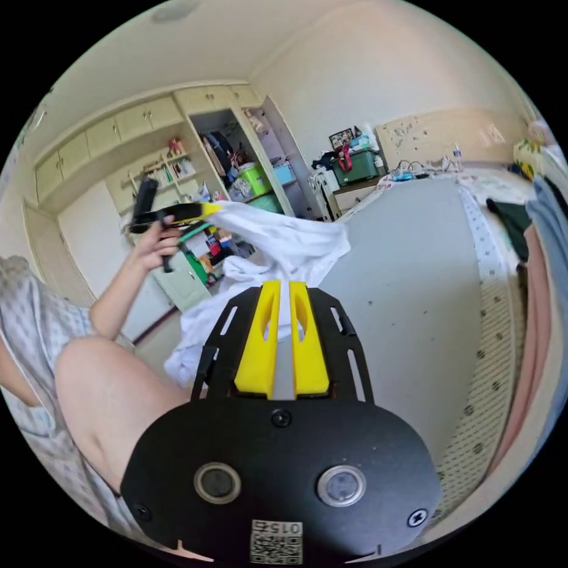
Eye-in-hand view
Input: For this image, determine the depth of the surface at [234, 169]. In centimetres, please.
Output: 334.1
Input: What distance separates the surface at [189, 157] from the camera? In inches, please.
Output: 121.0
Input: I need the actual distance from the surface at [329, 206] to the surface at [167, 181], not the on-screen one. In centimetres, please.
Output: 367.9
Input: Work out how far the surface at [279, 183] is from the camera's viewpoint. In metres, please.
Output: 3.718
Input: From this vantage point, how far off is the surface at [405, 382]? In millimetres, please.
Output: 237
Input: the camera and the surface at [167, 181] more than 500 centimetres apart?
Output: no
